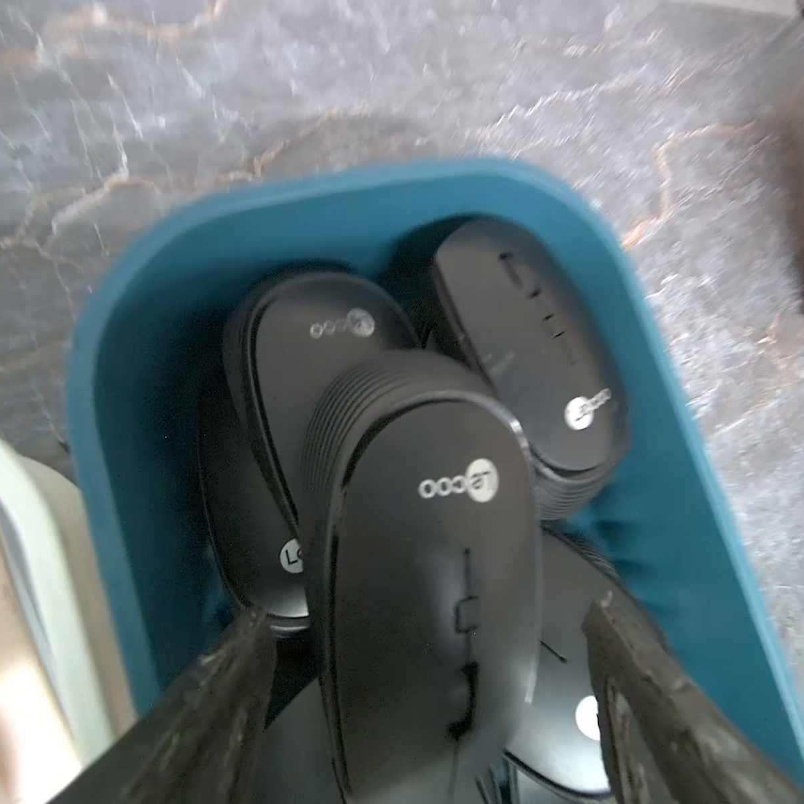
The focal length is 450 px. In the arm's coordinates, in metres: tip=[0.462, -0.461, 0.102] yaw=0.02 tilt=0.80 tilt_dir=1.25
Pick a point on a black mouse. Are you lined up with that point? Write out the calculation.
Black mouse: at (431, 530)
Spot straight below the gripper: (431, 638)
Error right in the picture ≈ -0.004 m
Error up in the picture ≈ 0.021 m
Picture right, in the arm's axes = (cos(yaw), sin(yaw)) = (cos(0.02), sin(0.02)) = (1.000, 0.020)
Picture up, in the arm's axes = (-sin(yaw), cos(yaw)) = (-0.020, 1.000)
Move = error right × picture right + error up × picture up = -0.004 × (1.000, 0.020) + 0.021 × (-0.020, 1.000) = (-0.004, 0.021) m
Goal = tip + move = (0.462, -0.461) + (-0.004, 0.021) = (0.458, -0.440) m
Length of the move = √((-0.004)² + 0.021²) = 0.021 m
Lined up (within 0.02 m)? 0.021 ≥ 0.02, so no
